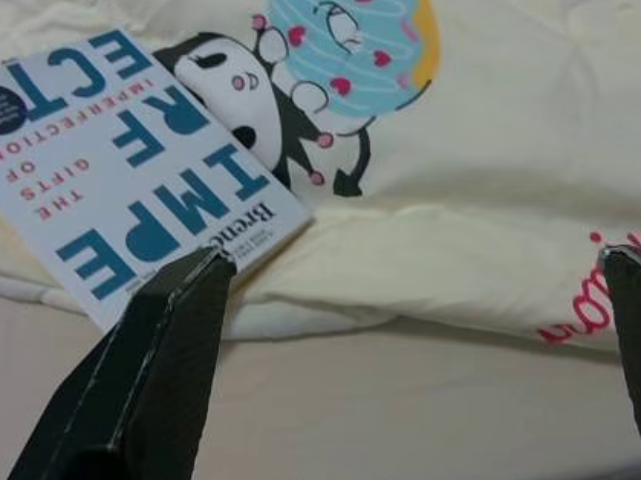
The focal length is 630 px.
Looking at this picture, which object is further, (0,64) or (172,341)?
(0,64)

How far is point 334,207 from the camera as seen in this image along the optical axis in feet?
1.295

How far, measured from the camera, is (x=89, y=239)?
1.176 feet

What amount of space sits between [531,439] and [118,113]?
0.321 metres

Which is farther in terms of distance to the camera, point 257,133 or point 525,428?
point 257,133

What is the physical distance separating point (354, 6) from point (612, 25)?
0.571 feet

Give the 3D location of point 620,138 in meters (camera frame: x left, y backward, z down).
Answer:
(-0.176, -0.349, -0.059)

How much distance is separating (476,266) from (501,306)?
0.026 m

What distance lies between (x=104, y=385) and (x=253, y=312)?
0.310m

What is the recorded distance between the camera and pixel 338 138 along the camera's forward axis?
385 mm

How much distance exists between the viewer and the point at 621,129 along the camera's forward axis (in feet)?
1.154

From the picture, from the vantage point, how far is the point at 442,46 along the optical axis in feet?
1.288

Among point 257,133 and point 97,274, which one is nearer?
point 97,274

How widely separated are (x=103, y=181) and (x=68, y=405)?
325 mm

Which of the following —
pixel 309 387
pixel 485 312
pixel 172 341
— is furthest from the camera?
pixel 309 387

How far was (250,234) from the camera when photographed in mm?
381

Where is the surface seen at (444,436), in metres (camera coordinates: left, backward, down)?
(-0.073, -0.368, 0.115)

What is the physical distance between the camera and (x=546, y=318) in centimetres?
33.7

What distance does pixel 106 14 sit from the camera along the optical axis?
1.436 ft

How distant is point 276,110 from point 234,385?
17.2cm

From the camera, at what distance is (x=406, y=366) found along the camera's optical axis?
1.251 feet

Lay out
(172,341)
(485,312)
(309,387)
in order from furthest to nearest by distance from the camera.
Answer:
1. (309,387)
2. (485,312)
3. (172,341)

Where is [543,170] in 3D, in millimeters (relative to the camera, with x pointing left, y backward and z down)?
(-129, -350, -40)
